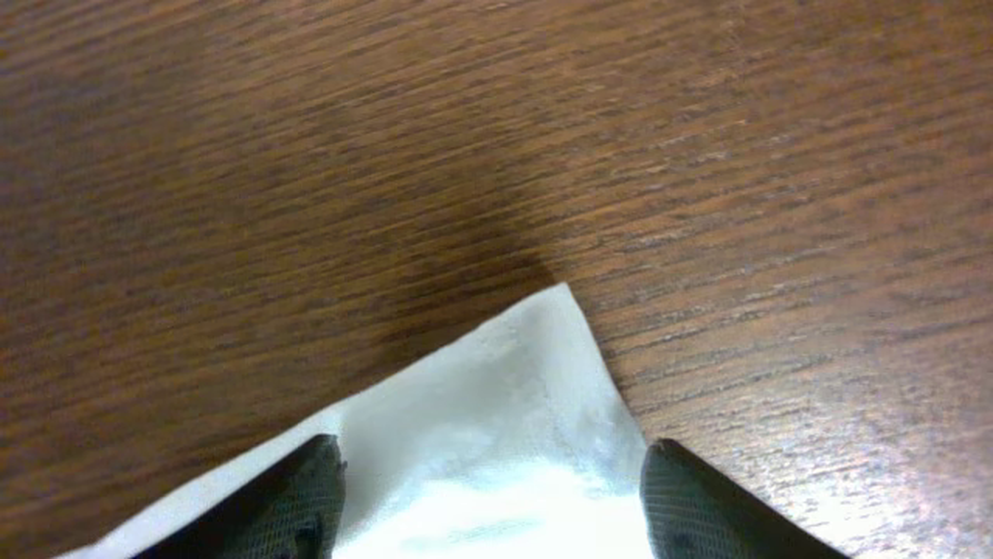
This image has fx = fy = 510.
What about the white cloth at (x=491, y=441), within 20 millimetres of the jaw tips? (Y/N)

Y

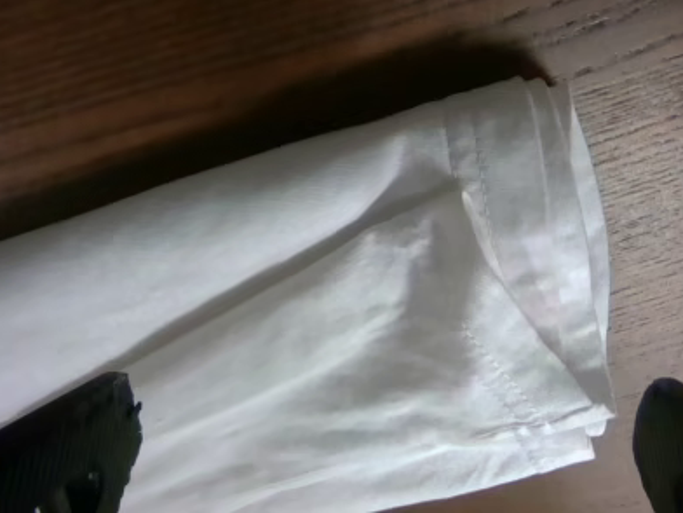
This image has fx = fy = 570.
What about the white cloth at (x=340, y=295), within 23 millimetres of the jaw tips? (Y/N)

N

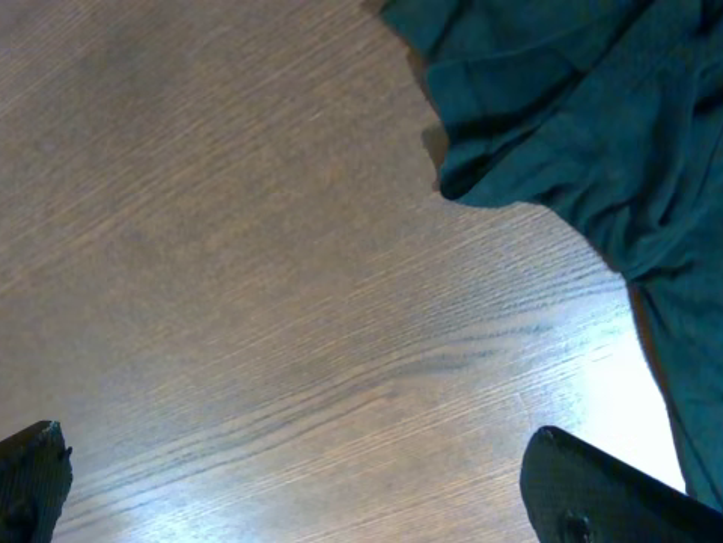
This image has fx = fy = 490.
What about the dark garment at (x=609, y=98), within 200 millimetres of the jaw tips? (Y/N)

N

